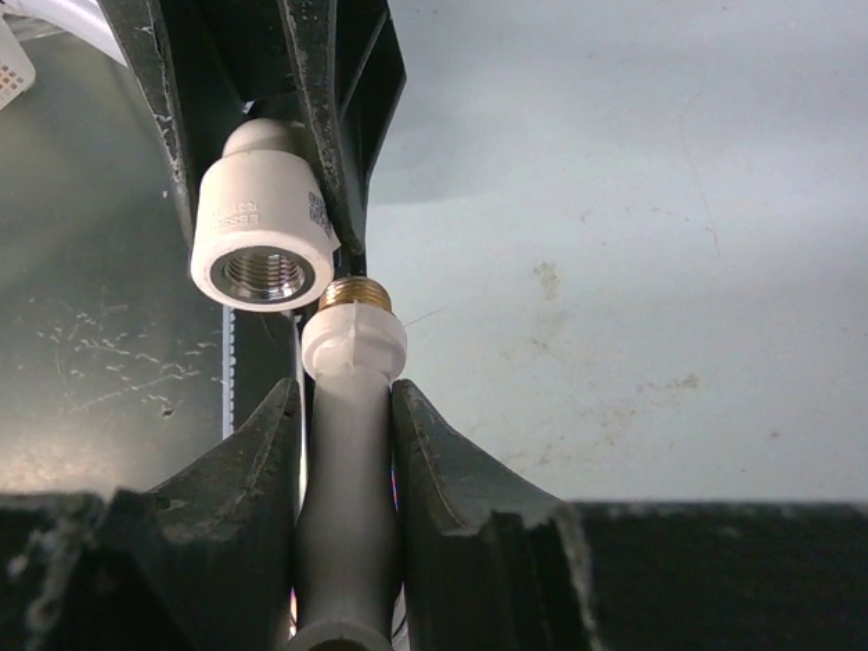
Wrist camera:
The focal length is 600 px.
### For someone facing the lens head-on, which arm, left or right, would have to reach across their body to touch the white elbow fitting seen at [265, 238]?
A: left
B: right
A: left

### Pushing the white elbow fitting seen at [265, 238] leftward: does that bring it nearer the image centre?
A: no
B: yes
A: no

